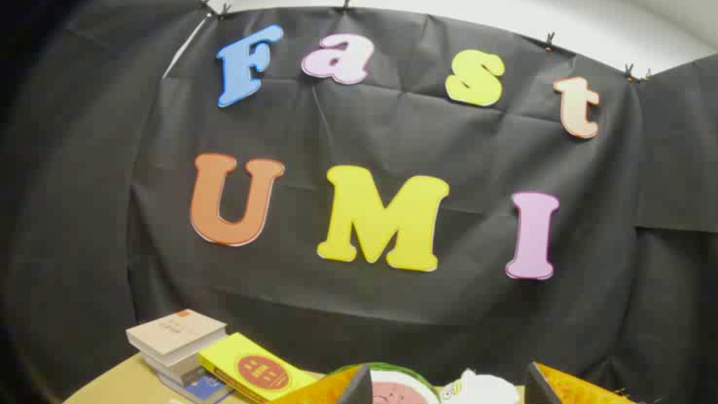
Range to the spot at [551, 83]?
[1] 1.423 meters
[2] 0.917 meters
[2]
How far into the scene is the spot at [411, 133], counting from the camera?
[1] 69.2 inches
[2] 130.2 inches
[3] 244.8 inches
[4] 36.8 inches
[4]
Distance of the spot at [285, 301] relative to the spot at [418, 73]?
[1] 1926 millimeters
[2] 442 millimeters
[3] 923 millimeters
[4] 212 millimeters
[3]
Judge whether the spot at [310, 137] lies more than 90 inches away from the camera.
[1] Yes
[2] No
[2]
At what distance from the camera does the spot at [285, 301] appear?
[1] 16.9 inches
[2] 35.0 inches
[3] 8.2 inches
[2]
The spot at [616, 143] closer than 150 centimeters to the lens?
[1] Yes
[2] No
[1]
